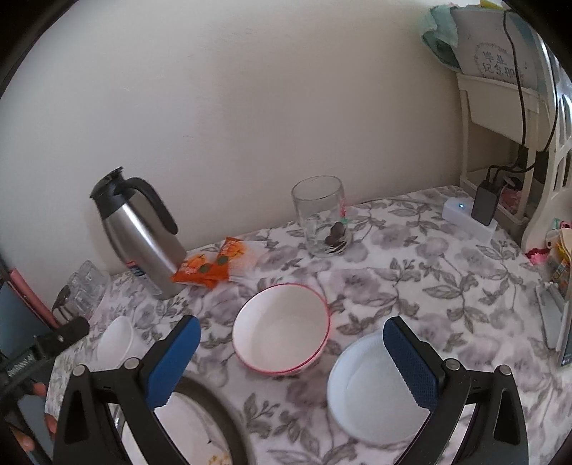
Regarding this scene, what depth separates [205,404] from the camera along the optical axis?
179mm

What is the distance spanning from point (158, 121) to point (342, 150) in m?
0.392

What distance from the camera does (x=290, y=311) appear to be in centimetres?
29.2

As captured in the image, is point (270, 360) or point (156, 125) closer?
point (270, 360)

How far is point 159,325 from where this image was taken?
1.135ft

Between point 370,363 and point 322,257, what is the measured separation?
0.201 m

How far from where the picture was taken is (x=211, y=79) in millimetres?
300

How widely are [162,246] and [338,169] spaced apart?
1.270 feet

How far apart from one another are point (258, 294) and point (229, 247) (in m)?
0.154

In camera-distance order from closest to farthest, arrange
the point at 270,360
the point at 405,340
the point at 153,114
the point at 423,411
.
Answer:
the point at 405,340 → the point at 423,411 → the point at 270,360 → the point at 153,114

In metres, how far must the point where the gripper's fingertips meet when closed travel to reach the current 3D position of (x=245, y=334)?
0.152

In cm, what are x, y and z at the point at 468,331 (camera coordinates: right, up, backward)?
(22.6, -10.0, -19.7)

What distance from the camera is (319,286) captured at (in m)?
0.324

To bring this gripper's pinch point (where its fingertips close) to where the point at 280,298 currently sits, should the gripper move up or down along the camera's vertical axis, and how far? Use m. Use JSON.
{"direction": "down", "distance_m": 0.022}

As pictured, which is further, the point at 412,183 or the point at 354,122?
the point at 412,183

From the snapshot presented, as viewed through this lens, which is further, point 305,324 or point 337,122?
point 337,122

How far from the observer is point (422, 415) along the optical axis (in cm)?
15.3

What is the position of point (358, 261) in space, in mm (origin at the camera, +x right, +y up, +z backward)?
(108, -14, -338)

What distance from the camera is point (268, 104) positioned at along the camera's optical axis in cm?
34.6

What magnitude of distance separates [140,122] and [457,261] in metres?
0.654

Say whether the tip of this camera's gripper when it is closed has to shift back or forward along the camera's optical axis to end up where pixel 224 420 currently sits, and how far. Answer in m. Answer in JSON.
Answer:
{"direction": "forward", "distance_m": 0.032}

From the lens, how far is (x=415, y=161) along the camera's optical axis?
418 mm

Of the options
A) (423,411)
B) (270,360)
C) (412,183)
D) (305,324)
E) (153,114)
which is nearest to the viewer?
(423,411)

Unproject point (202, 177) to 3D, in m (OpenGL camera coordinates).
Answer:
(-0.188, 0.161, -0.426)

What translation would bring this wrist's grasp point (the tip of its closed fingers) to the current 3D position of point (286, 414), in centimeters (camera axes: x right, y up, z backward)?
(-0.5, -15.0, -7.3)

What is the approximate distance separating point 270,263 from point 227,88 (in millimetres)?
345

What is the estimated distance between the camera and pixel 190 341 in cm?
9.2
